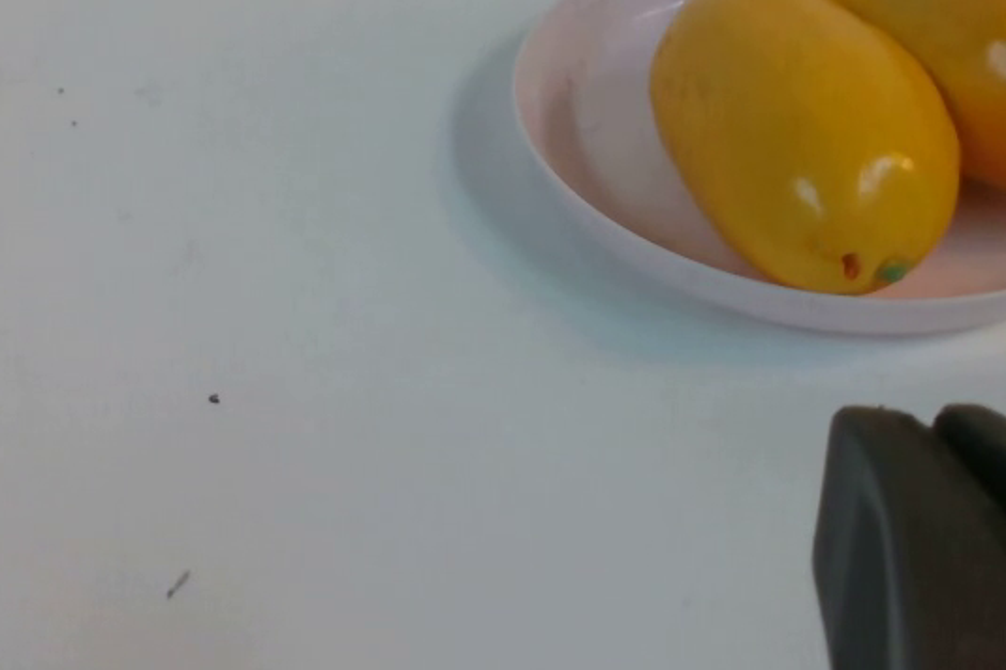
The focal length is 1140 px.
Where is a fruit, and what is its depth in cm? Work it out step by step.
Position in the image: (809, 134)
Edges: (713, 221), (893, 42)
Span in pixels = √((893 - 713)² + (221 - 42)²) = 254 px
Real span ≈ 6.1 cm
Distance from the camera = focal length × real span / span in pixels = 1140 × 6.1 / 254 = 27.4 cm
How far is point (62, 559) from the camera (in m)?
0.244
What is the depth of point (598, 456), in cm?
26.1
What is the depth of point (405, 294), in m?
0.300
